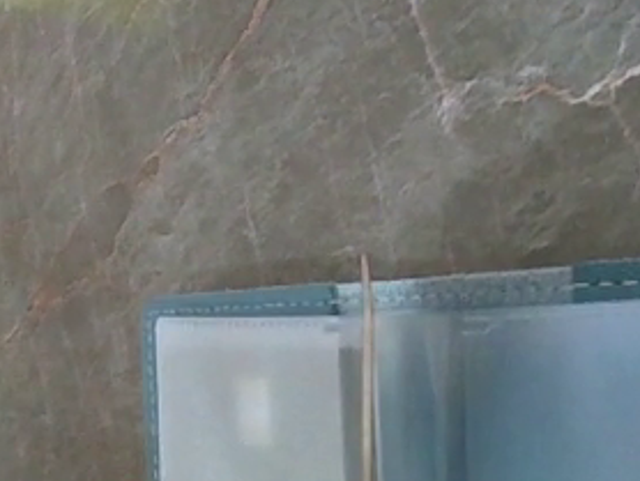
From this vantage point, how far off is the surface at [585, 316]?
~101 millimeters
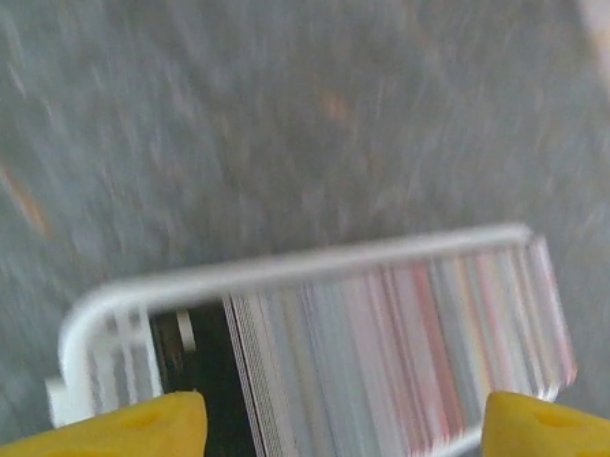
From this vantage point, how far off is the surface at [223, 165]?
~270 millimeters
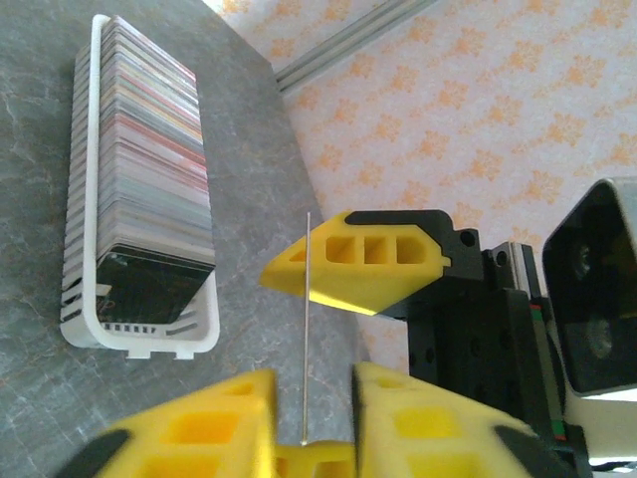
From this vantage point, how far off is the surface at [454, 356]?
~152 millimeters
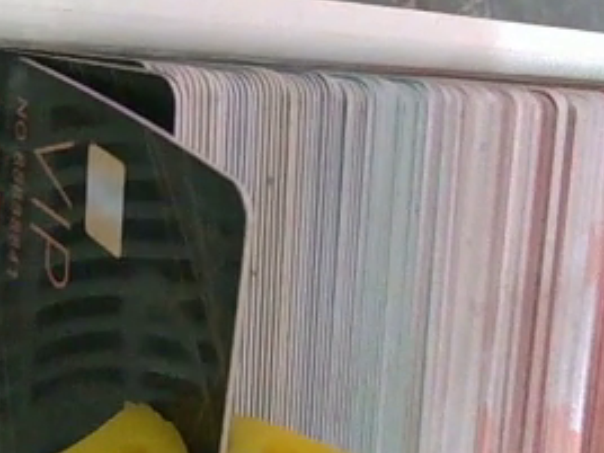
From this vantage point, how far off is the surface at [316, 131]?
~106 millimeters
